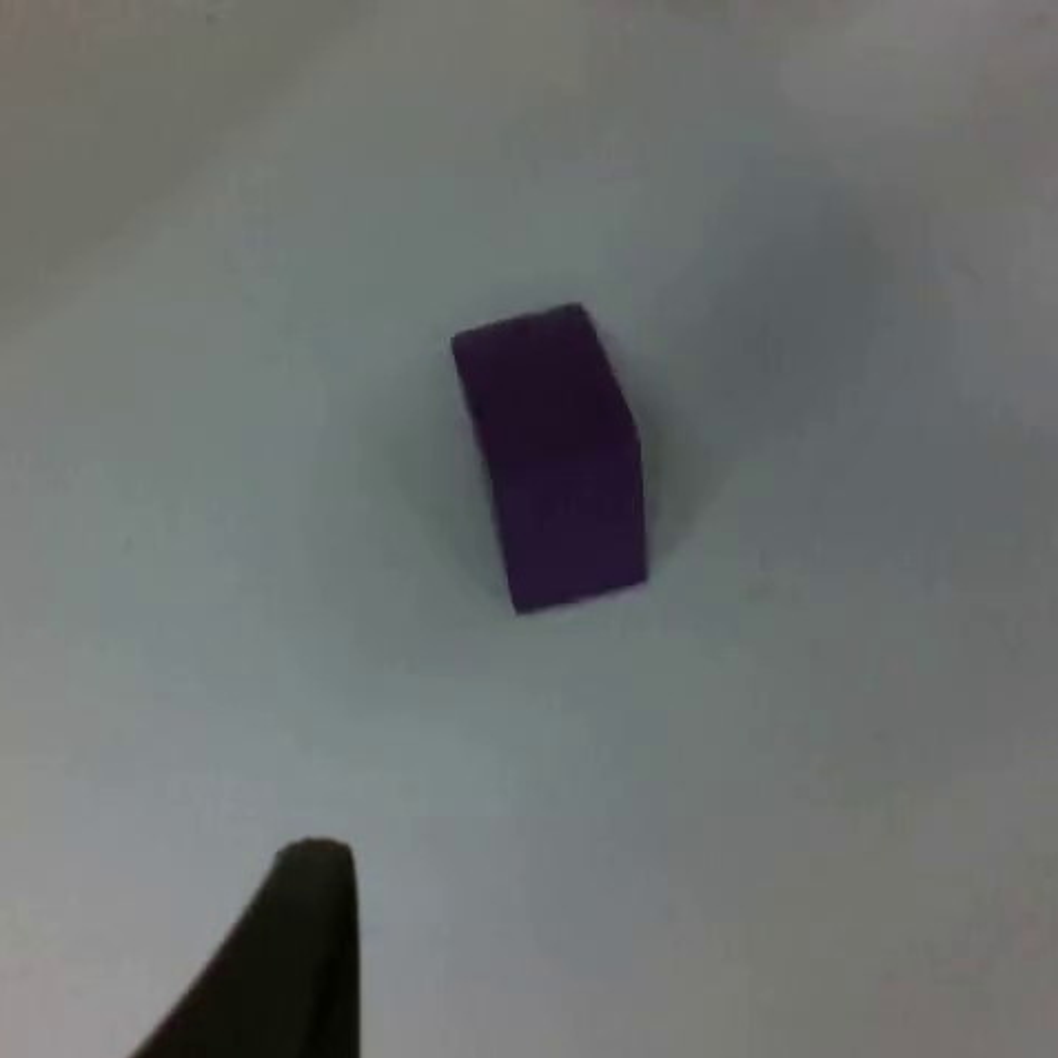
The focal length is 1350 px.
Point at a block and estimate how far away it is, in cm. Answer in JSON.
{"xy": [551, 453], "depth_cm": 25.0}
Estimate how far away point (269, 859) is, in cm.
28.5
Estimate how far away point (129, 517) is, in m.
0.28
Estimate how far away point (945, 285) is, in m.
0.29
